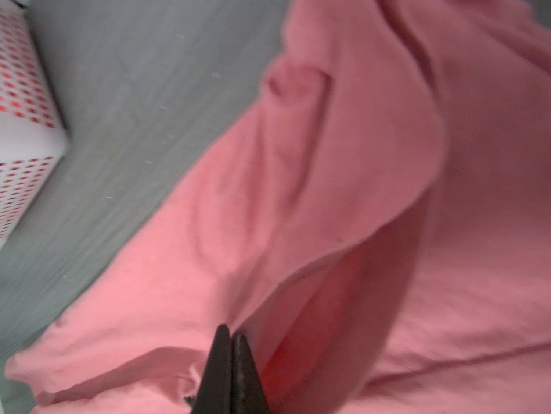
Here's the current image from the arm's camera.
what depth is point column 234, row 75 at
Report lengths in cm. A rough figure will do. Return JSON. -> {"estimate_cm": 16}
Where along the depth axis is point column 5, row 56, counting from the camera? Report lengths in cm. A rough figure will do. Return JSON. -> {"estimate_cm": 20}
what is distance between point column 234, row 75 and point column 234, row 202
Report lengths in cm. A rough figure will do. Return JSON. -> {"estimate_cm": 8}
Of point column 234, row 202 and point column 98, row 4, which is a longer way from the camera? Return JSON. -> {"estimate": "point column 98, row 4"}
